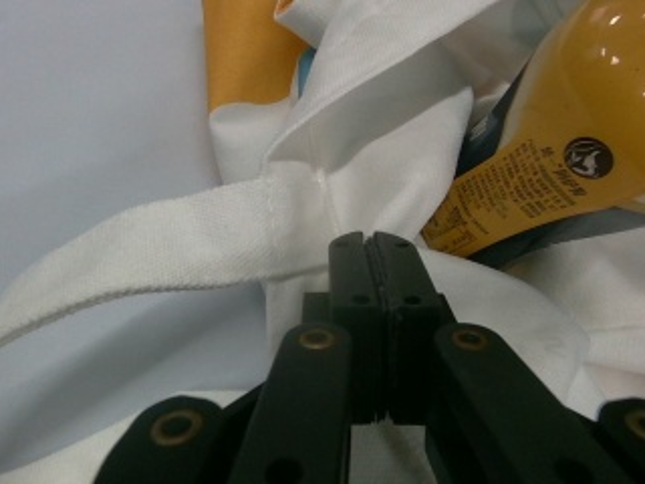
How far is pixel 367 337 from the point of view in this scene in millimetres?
80

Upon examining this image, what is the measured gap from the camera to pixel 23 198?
168 mm

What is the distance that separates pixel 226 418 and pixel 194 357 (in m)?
0.116

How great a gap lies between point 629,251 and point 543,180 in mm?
85

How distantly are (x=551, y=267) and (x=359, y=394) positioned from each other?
13.0cm

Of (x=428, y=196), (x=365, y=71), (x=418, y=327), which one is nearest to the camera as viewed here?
(x=418, y=327)

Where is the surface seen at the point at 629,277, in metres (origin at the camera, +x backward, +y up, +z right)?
(-0.166, -0.014, 0.119)

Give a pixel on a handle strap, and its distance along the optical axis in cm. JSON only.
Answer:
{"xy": [121, 265], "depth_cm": 9.0}

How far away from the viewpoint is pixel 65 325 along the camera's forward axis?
160 millimetres

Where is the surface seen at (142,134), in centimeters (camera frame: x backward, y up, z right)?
(-19.0, 4.7, -7.8)

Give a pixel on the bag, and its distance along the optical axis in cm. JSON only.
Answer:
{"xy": [343, 152], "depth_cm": 13.2}

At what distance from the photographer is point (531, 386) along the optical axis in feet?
0.197

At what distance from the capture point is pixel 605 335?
0.167 m

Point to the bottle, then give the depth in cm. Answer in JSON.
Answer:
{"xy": [627, 122], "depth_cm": 9.2}

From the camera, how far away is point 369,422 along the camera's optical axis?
0.267ft

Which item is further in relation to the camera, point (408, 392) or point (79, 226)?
point (79, 226)

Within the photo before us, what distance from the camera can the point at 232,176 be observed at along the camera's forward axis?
17.2 centimetres

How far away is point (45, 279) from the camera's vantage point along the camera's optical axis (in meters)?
0.090

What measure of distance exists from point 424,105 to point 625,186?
0.061 m

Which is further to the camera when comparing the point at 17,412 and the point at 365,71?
the point at 17,412
